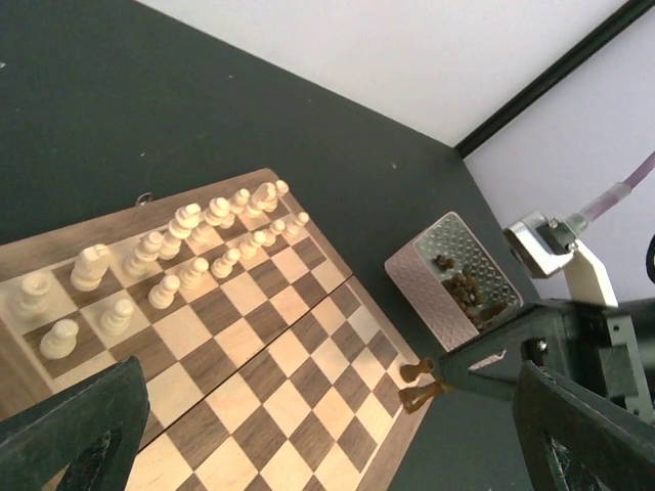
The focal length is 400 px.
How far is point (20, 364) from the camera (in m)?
0.207
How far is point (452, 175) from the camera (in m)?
0.831
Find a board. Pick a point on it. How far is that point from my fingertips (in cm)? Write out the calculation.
Where the fingertips would meet: at (331, 386), depth ≈ 9.6 cm
Board: at (271, 362), depth ≈ 30.0 cm
Forward = object depth - fingertip depth = 30.0 - 9.6 = 20.4 cm
Right of the fingertips ≈ -4.3 cm
Down from the fingertips ≈ 5.3 cm
Distance = √(forward² + right² + down²) = √(20.4² + (-4.3)² + 5.3²) = 21.5 cm
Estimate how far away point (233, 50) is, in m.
0.563
